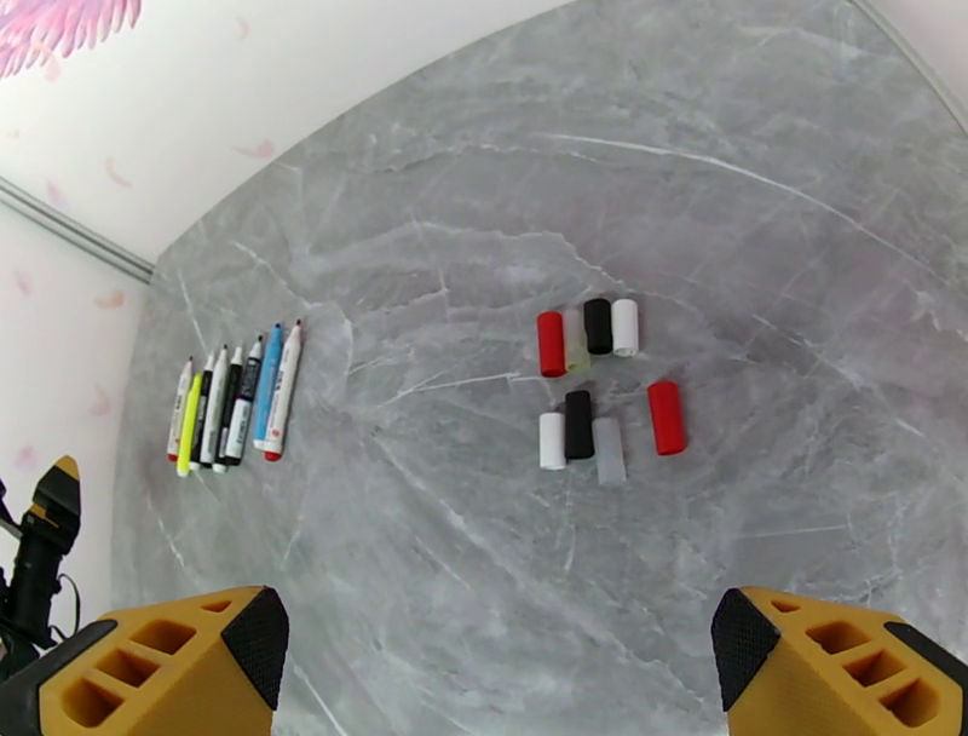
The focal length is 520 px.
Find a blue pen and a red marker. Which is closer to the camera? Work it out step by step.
Blue pen: at (274, 351), depth ~ 45.2 cm
Red marker: at (663, 395), depth ~ 26.6 cm
Compare the depths: 26.6 < 45.2
Closer: red marker
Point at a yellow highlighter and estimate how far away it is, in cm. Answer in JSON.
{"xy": [196, 381], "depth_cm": 52.0}
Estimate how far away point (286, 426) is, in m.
0.425
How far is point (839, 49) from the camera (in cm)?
27.6
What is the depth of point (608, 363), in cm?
30.2
